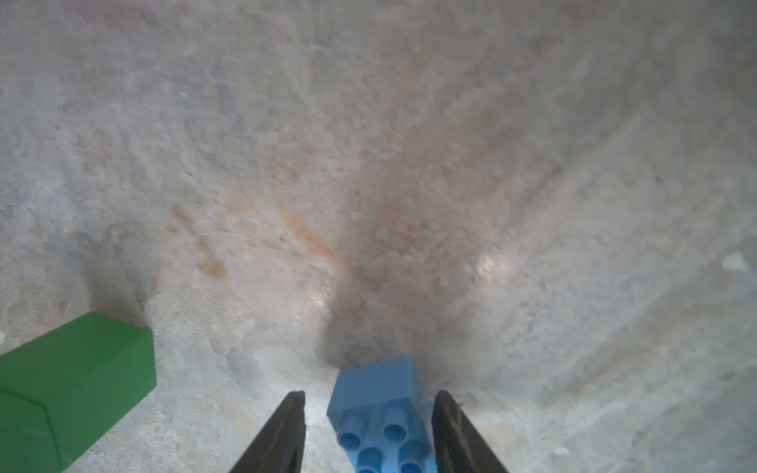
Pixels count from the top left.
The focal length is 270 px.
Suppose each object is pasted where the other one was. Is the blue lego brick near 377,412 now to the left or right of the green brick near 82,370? left
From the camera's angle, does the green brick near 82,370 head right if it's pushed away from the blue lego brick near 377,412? no
